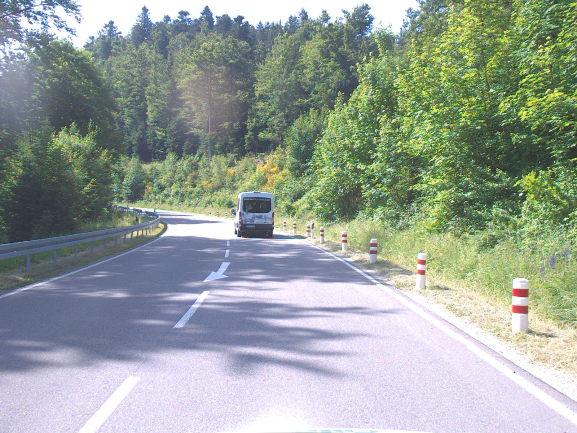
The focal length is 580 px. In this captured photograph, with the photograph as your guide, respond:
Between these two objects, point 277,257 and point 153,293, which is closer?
point 153,293

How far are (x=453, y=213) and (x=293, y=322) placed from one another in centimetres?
1241

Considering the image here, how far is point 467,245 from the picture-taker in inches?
633

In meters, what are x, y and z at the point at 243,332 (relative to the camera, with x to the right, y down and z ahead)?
(-0.58, 1.44, 7.64)

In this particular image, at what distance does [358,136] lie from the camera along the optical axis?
31090mm

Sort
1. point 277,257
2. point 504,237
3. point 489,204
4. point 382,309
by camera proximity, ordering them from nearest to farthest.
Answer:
point 382,309
point 504,237
point 489,204
point 277,257

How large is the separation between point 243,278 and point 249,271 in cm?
142

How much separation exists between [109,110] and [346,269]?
187ft

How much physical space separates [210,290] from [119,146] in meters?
58.2

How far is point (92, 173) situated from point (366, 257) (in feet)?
106

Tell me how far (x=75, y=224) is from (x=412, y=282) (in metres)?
30.0

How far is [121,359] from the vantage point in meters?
6.13

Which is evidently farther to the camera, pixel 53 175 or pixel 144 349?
pixel 53 175

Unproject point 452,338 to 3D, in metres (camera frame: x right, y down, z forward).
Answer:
(2.08, 1.47, 7.32)

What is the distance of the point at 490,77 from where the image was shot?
19.1 m

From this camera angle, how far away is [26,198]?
3258cm

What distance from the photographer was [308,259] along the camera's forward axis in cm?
1892

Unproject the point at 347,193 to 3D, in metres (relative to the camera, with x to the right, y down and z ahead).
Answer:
(4.02, -1.50, 39.33)

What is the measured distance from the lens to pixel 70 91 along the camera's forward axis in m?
61.7

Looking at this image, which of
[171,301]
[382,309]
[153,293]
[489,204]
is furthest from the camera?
[489,204]

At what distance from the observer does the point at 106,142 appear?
64402 millimetres

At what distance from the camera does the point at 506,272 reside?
12573 millimetres

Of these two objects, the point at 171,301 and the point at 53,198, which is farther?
the point at 53,198
